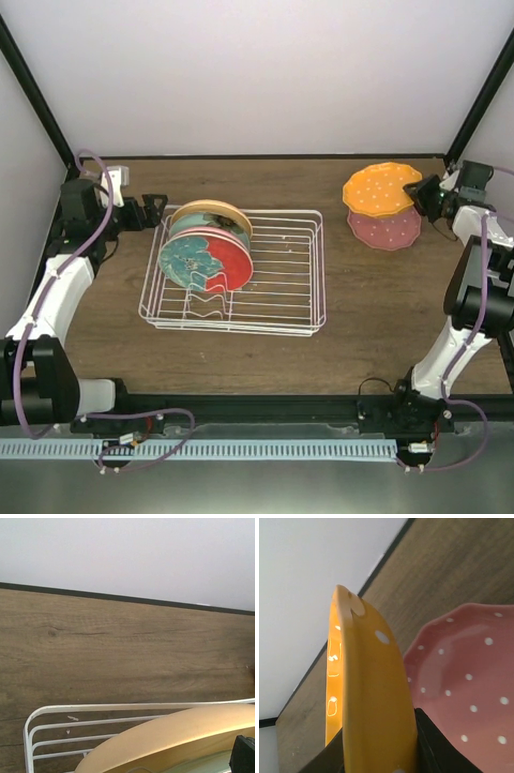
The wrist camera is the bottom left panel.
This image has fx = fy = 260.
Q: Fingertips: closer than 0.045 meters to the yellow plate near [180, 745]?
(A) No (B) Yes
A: A
